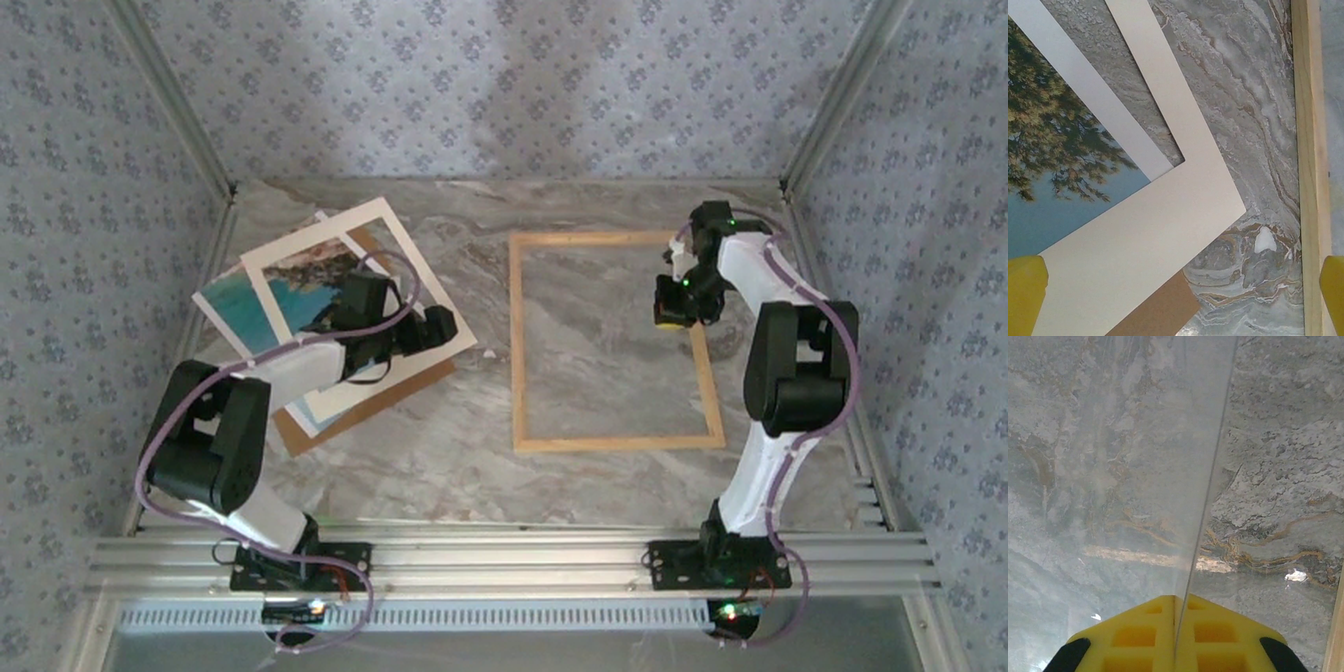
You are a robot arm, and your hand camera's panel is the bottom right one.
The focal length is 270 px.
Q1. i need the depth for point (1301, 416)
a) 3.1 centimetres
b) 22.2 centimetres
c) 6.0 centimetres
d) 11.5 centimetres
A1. d

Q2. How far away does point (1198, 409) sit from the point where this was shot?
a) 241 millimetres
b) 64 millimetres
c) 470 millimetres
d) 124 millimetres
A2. d

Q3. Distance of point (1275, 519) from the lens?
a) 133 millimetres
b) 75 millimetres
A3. a

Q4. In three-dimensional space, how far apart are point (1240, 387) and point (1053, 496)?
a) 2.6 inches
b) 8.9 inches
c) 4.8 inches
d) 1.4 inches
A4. c

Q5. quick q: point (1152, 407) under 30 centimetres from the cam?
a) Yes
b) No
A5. a

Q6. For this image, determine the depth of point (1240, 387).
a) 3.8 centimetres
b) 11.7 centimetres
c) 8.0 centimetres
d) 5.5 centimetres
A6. b

